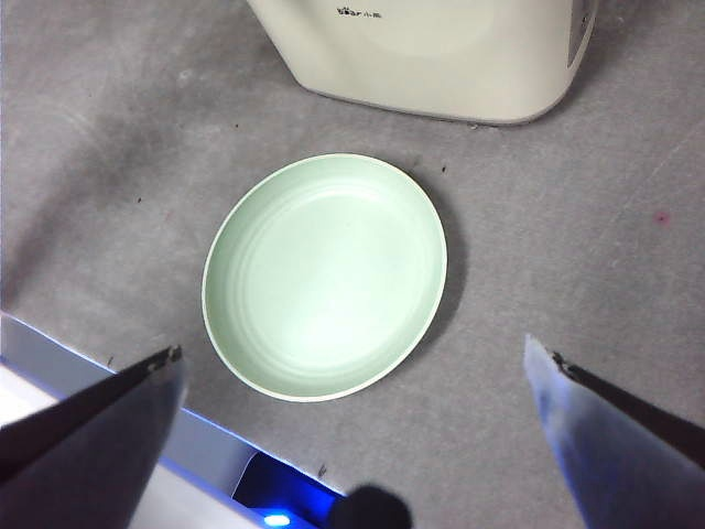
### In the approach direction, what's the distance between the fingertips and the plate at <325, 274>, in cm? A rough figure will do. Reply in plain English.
The approach-axis offset between the TCP and the plate at <325, 274> is 25 centimetres.

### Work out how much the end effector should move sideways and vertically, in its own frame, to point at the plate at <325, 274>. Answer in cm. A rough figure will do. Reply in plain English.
The in-plane displacement from the gripper axis to the plate at <325, 274> amounts to 3 centimetres to the left and 8 centimetres down.

